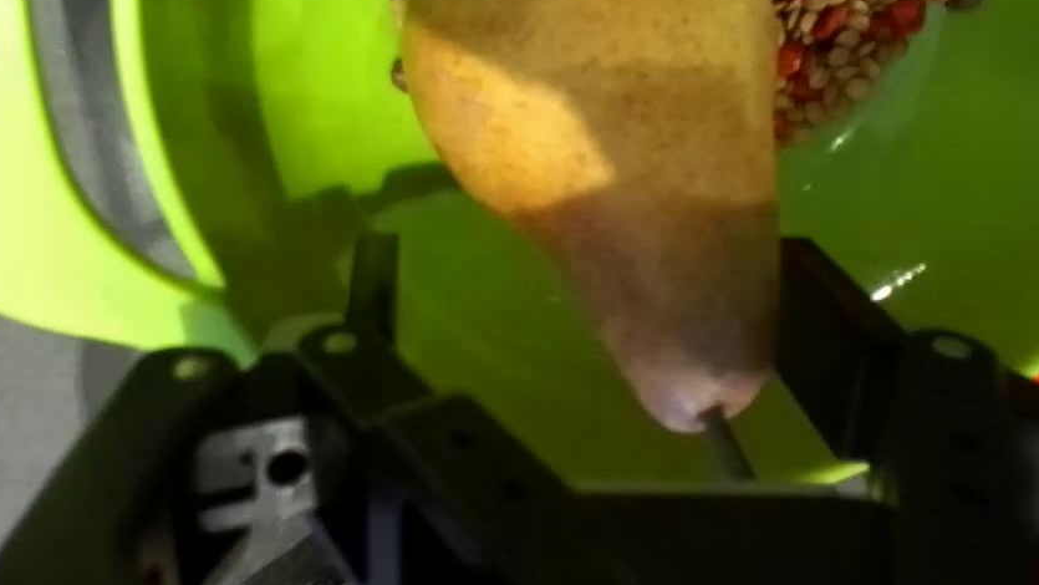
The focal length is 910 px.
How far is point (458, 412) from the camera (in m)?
0.10
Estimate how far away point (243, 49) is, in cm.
16.6
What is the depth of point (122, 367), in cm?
23.4
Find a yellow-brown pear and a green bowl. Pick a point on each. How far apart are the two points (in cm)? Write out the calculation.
Yellow-brown pear: pixel (590, 32), depth: about 13.8 cm
Green bowl: pixel (1004, 192), depth: about 18.8 cm
Gap in the image plane: about 9.8 cm
Depth gap = 18.8 - 13.8 = 5.0 cm
Distance = sqrt(gap in the image plane^2 + depth gap^2) = sqrt(9.8^2 + 5.0^2) = 11.0 cm
